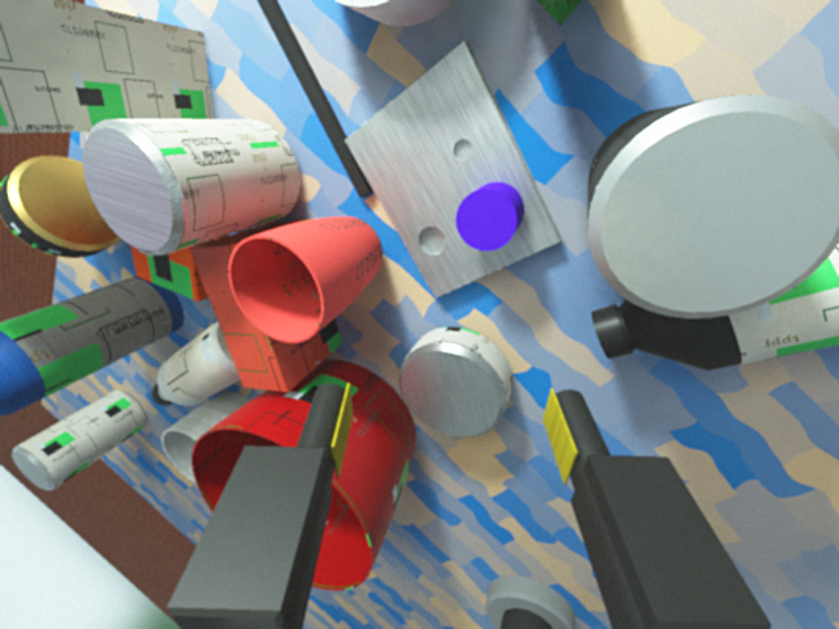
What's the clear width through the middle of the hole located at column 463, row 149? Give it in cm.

1.2 centimetres.

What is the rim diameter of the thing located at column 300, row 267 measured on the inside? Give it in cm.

6.5 centimetres.

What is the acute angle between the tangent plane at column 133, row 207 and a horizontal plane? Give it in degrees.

0°.

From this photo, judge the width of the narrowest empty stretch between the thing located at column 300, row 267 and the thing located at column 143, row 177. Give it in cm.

2.4 centimetres.

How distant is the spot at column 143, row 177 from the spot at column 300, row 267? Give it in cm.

11.1 centimetres.

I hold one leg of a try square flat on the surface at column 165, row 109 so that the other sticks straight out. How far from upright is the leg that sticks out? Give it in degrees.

90°.

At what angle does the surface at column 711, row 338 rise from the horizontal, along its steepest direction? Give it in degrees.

2°.

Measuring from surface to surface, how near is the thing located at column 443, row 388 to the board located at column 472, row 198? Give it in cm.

2.6 centimetres.

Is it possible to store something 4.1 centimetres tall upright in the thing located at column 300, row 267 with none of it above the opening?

Yes.

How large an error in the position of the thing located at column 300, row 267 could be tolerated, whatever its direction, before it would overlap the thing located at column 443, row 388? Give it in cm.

5.8 centimetres.

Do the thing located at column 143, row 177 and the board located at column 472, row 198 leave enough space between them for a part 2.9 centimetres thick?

Yes.

